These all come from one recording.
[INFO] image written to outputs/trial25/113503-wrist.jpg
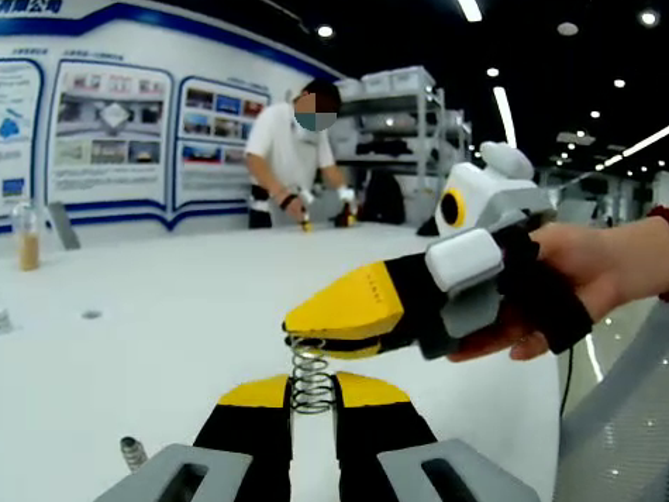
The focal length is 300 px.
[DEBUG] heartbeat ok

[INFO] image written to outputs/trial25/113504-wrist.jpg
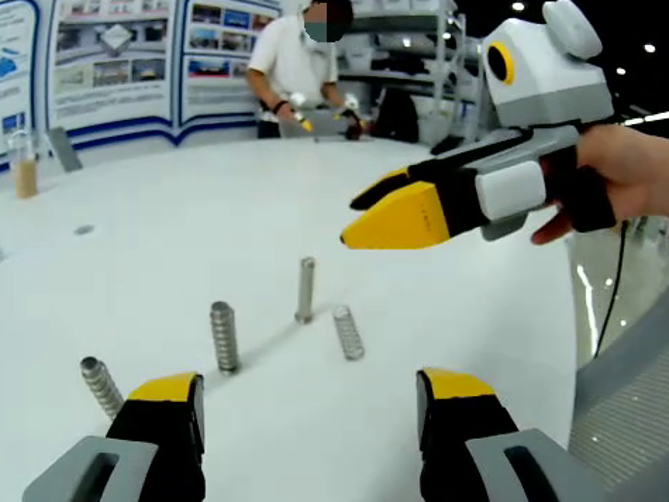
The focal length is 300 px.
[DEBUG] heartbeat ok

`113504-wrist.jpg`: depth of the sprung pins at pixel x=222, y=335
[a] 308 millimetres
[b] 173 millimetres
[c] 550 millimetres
[b] 173 millimetres
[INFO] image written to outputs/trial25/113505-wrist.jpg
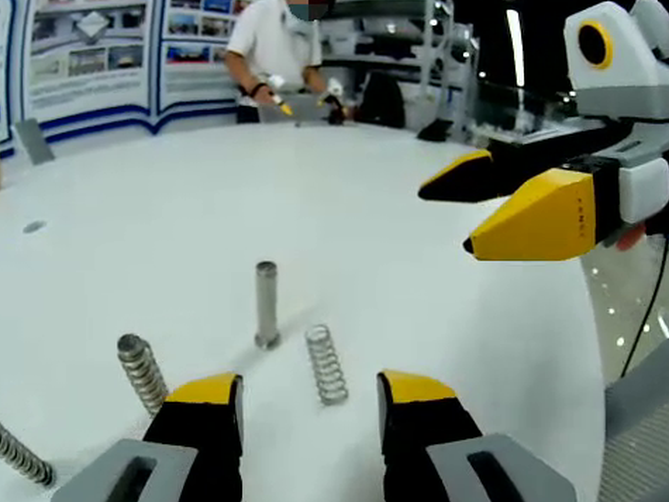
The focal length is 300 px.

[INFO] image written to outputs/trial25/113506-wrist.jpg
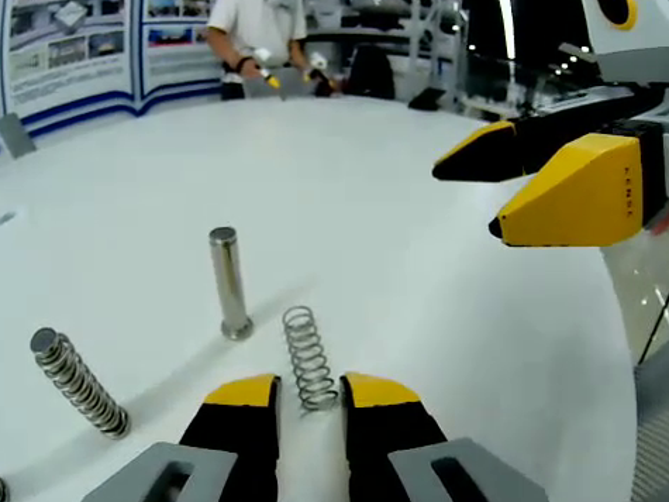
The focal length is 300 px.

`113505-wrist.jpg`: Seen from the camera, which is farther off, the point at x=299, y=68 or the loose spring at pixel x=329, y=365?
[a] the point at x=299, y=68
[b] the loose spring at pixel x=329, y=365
[a] the point at x=299, y=68
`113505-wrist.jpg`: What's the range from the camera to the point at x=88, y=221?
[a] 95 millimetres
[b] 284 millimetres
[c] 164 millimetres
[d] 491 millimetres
[b] 284 millimetres
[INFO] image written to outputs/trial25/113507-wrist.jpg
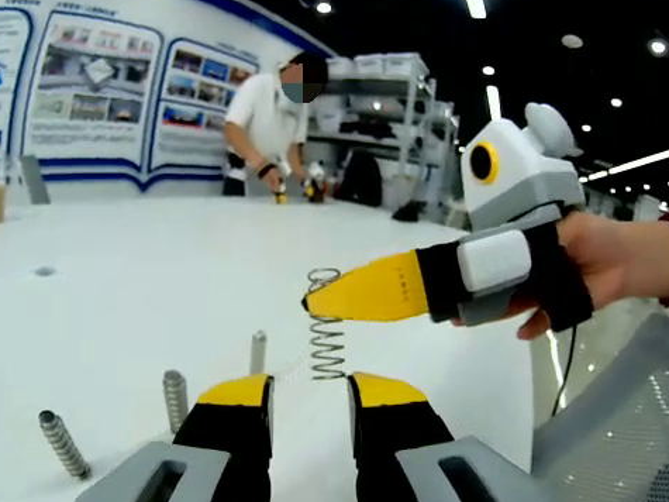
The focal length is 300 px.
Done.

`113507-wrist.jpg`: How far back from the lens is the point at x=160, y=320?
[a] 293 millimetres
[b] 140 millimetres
[a] 293 millimetres
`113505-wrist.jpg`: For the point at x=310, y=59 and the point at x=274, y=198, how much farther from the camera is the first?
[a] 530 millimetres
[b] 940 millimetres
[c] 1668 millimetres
[b] 940 millimetres
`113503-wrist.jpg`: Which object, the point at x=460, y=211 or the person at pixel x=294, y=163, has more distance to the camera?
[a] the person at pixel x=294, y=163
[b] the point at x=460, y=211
[a] the person at pixel x=294, y=163
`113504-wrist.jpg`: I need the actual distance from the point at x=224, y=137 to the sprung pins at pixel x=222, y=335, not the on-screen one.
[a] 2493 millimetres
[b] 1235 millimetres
[a] 2493 millimetres
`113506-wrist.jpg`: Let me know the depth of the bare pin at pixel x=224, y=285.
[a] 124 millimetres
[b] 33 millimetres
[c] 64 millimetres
[a] 124 millimetres
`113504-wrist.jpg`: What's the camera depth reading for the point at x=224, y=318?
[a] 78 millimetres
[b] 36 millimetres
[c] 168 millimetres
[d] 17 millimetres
[c] 168 millimetres
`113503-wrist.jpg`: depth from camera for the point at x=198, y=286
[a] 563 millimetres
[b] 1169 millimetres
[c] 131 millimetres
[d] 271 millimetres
[a] 563 millimetres
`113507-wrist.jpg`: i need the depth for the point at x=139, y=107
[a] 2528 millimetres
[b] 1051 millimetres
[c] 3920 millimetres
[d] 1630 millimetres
[d] 1630 millimetres
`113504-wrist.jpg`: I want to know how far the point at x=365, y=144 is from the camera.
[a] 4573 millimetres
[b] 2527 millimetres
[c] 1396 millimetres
[c] 1396 millimetres
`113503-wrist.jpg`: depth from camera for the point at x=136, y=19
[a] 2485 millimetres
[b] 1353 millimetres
[b] 1353 millimetres
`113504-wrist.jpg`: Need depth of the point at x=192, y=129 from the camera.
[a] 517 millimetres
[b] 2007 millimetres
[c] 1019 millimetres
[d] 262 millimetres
[b] 2007 millimetres
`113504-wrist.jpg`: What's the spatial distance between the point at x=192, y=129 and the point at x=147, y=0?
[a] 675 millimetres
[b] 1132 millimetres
[b] 1132 millimetres
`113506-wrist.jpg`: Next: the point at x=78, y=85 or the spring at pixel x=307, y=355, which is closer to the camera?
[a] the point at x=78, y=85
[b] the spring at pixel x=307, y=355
[b] the spring at pixel x=307, y=355
